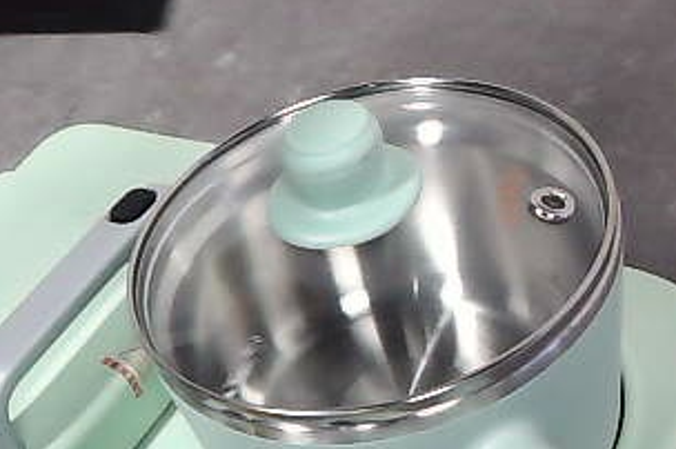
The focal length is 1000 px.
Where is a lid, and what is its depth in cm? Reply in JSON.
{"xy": [390, 252], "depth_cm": 30.1}
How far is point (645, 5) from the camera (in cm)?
58.9
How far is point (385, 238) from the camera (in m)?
0.30
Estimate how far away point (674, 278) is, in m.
0.45
